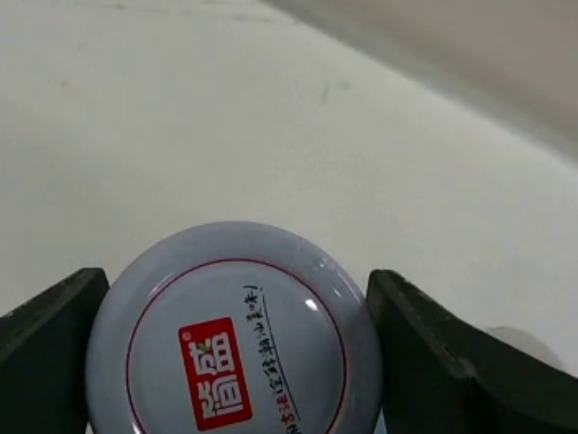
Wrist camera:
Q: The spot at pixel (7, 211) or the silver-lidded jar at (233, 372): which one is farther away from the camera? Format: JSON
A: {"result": "spot at pixel (7, 211)"}
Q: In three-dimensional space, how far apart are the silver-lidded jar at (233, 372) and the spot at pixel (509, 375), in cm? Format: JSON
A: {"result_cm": 6.2}
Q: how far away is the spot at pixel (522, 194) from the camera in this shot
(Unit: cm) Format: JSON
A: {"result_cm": 52.8}
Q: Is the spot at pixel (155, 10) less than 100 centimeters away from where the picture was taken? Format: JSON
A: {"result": true}
